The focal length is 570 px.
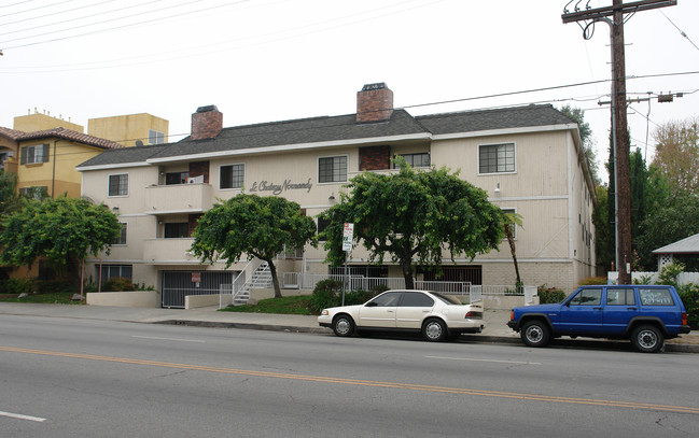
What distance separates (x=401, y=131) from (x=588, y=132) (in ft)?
123

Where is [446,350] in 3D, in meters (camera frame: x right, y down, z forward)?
(2.23, 3.02, 13.04)

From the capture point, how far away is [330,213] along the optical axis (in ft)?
67.9

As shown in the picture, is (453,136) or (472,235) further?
(453,136)

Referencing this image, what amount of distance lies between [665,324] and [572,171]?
12581 mm

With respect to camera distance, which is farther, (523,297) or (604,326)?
(523,297)

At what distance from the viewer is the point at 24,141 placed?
37.4 meters

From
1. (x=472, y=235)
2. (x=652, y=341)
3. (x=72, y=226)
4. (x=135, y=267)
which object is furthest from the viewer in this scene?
(x=135, y=267)

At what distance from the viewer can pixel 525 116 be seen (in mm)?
25172

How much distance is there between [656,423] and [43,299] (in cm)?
2949

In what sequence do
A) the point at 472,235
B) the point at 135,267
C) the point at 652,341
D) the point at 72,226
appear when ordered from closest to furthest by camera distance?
the point at 652,341 → the point at 472,235 → the point at 72,226 → the point at 135,267

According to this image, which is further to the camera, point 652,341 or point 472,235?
point 472,235

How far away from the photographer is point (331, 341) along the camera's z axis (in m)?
14.6

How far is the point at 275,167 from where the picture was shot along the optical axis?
3023 centimetres

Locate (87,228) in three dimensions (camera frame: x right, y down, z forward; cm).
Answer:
(-1304, 48, 2828)

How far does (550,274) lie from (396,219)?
8459 mm

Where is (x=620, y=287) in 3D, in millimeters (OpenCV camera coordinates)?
(6663, 1692, 13930)

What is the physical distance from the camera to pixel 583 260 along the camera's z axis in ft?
97.4

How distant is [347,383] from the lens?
337 inches

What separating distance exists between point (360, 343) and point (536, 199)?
13.6 metres

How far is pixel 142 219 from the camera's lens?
3334cm

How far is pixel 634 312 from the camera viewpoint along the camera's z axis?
1359cm

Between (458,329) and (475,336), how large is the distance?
4.94 feet
